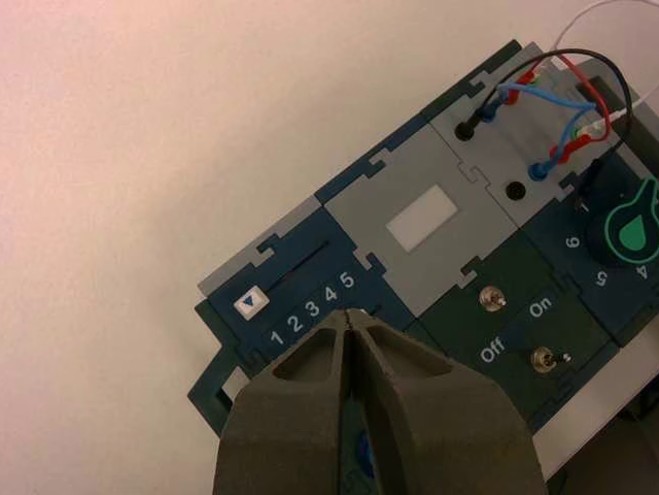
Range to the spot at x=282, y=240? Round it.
30 cm

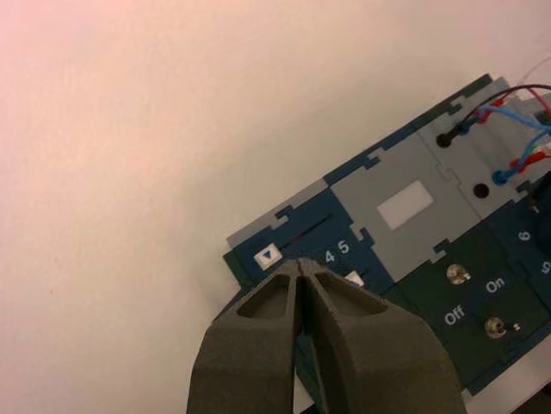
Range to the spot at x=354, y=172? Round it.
33 cm

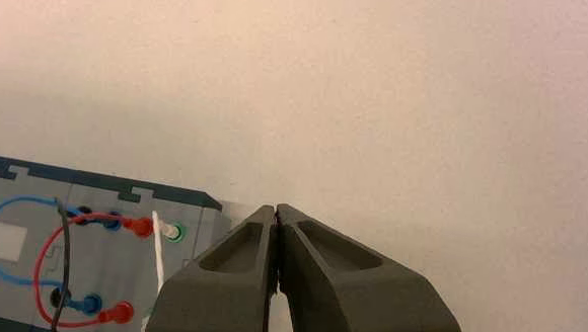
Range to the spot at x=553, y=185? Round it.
39 cm

